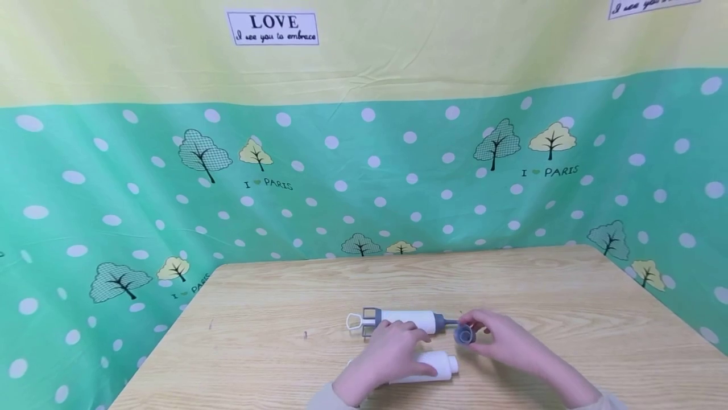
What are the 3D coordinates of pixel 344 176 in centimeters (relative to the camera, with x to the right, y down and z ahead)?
(-5.0, -6.6, 55.5)

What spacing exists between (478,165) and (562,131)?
16.8 centimetres

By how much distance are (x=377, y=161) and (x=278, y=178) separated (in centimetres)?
22.1

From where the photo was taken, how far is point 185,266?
0.645 meters

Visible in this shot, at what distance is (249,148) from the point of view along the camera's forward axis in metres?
0.552

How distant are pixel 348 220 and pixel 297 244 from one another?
182mm

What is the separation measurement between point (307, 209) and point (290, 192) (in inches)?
2.39

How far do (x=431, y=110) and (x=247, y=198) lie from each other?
44.3 cm

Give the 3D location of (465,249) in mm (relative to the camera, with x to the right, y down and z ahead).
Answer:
(252, 128, 686)

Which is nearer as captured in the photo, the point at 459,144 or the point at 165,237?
the point at 459,144

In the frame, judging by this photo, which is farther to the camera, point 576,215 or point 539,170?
point 576,215

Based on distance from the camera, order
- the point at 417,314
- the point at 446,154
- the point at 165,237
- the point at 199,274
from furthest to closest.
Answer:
the point at 199,274 > the point at 165,237 > the point at 446,154 > the point at 417,314

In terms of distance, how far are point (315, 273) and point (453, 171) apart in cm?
43.7

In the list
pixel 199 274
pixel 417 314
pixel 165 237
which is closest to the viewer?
pixel 417 314

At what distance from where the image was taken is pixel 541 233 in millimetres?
669

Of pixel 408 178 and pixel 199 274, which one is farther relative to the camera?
pixel 199 274

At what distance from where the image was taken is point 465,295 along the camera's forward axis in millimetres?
566

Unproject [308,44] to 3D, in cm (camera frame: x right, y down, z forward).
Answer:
(-9.8, -29.2, 43.6)

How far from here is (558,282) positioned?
581 millimetres

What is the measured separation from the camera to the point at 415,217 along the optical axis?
24.52 inches

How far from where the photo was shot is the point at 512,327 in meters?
0.380

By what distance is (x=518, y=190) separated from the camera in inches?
23.67

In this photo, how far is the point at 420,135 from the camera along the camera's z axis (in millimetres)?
526
